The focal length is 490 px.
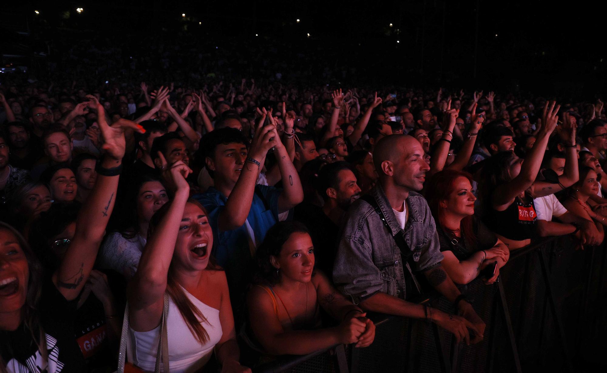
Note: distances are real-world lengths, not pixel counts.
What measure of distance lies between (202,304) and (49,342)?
0.61 m

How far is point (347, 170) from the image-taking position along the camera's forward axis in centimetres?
360

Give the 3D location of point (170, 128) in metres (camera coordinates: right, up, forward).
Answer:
(-1.70, 0.74, 6.21)

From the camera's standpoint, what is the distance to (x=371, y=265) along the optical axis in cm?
252

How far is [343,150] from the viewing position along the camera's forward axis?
570 cm

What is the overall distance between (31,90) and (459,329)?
11990 mm

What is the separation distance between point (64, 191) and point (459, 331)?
289 centimetres

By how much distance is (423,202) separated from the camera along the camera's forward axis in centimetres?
286

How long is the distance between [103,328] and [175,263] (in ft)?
1.78

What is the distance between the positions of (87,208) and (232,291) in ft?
3.73

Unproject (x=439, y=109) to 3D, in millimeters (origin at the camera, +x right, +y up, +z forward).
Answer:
(2987, 1688, 10641)

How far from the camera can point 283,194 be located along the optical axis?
3.01 metres

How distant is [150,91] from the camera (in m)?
17.6

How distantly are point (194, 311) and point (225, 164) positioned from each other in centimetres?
112

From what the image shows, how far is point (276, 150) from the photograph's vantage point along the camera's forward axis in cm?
293

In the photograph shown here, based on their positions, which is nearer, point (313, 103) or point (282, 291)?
point (282, 291)

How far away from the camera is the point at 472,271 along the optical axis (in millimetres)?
2916

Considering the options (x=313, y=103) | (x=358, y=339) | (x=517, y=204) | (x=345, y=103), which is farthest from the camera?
(x=313, y=103)

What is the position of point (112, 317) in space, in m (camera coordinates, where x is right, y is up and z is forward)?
(-0.90, -0.62, 2.30)

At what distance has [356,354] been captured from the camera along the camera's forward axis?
7.59ft

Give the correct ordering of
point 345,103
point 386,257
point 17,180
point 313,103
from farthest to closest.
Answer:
point 313,103, point 345,103, point 17,180, point 386,257

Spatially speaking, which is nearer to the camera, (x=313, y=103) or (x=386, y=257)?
(x=386, y=257)

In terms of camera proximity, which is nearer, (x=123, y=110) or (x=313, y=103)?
(x=123, y=110)
